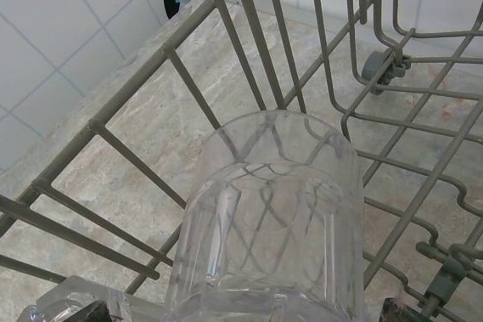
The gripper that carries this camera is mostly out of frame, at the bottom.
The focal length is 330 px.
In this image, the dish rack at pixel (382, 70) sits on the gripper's right.
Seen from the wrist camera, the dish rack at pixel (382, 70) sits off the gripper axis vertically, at 4.9 cm up.
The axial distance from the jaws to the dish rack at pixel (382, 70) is 19.6 cm.
